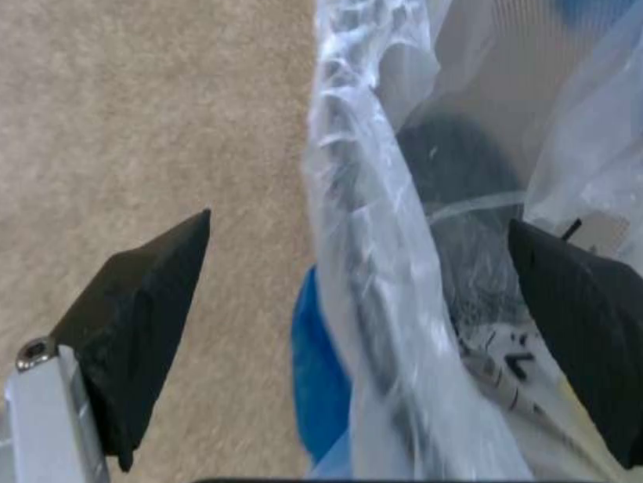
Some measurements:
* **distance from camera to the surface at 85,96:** 0.381 metres.
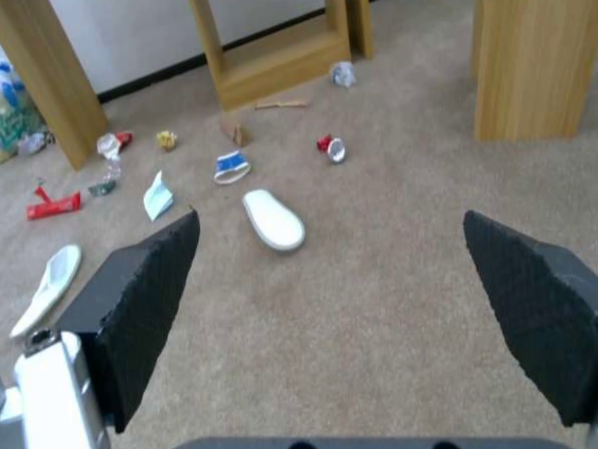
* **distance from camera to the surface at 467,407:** 0.508 metres.
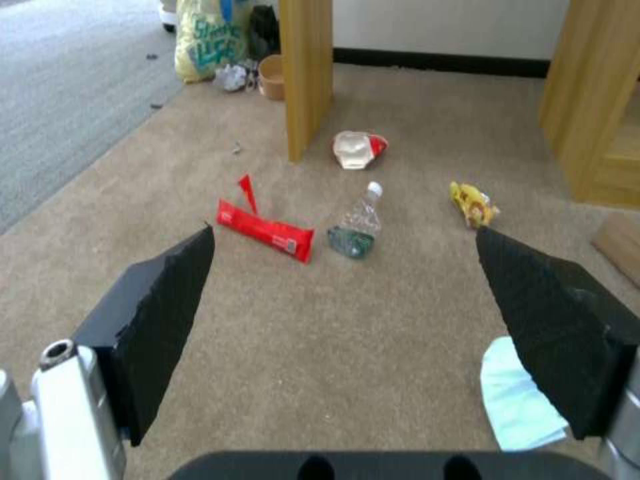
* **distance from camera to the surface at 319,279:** 0.600 metres.
